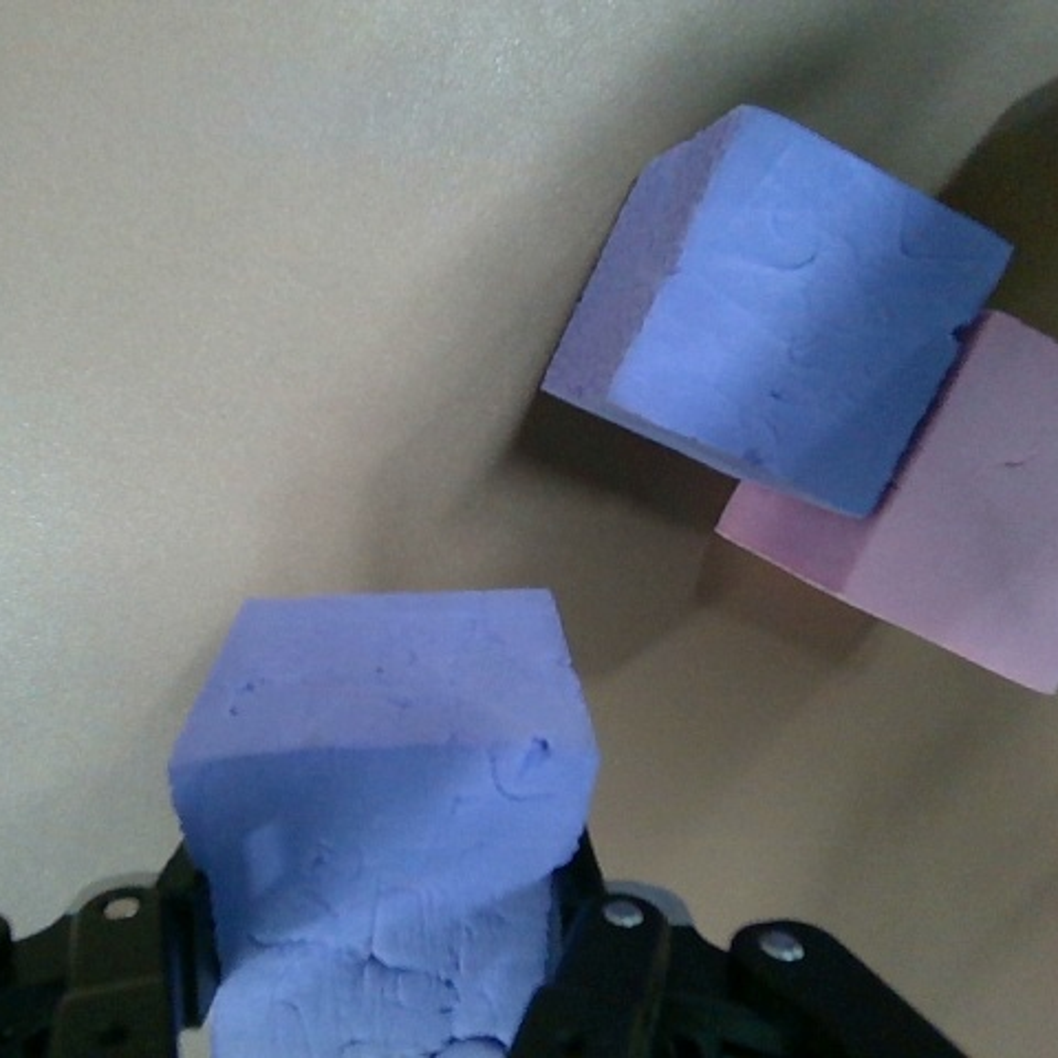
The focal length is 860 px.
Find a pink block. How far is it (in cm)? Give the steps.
Position in the image: (1001, 545)
Edges: (886, 621), (1039, 335)
Span in the image = sqrt((1039 - 886)^2 + (621 - 335)^2) = 324 px
Actual span: about 6.3 cm
Distance from the camera = focal length * actual span / span in the image = 860 * 6.3 / 324 = 16.7 cm
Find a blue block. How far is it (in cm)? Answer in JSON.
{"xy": [776, 303], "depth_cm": 15.9}
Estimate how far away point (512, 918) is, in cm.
12.9
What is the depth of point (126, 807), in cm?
22.5
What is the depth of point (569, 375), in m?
0.191
